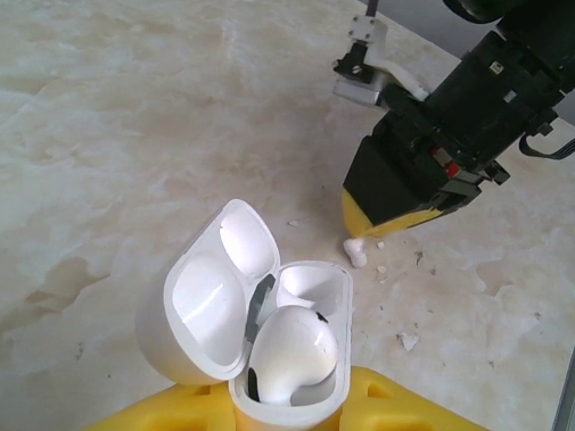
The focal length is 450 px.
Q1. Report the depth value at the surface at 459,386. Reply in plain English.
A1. The surface at 459,386 lies at roughly 279 millimetres from the camera.

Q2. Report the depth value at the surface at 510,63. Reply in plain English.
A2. The surface at 510,63 lies at roughly 237 millimetres from the camera.

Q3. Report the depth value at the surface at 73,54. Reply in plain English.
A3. The surface at 73,54 lies at roughly 407 millimetres from the camera.

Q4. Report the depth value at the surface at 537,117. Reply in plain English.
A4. The surface at 537,117 lies at roughly 245 millimetres from the camera.

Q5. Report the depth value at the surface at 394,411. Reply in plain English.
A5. The surface at 394,411 lies at roughly 70 millimetres from the camera.

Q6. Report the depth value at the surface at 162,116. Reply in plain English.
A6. The surface at 162,116 lies at roughly 380 millimetres from the camera.

